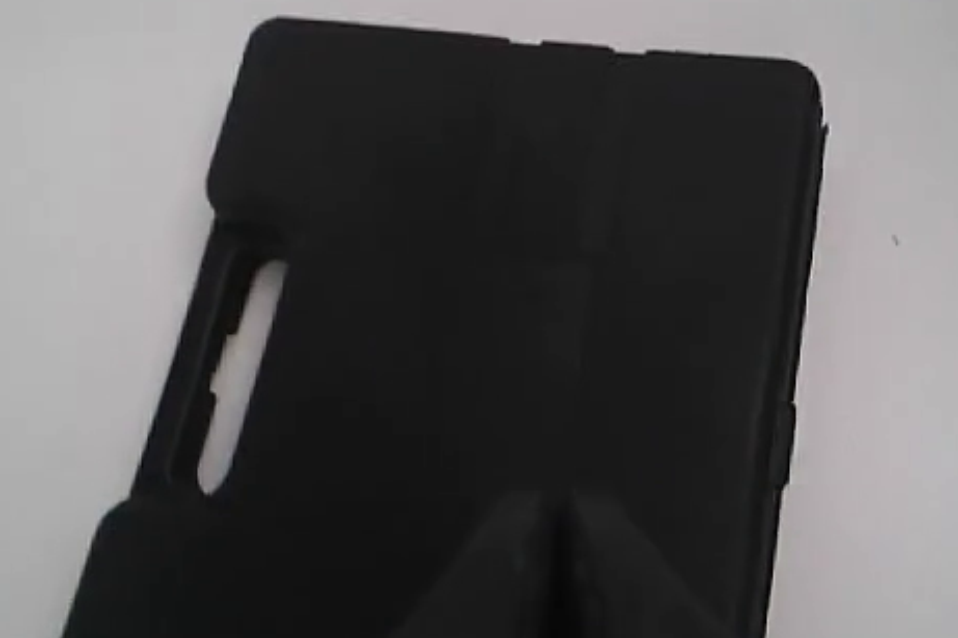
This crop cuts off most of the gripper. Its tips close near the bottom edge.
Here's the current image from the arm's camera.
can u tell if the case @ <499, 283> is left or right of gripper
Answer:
left
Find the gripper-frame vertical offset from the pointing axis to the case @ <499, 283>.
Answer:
down 3.3 cm
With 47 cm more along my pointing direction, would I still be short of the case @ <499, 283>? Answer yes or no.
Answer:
no
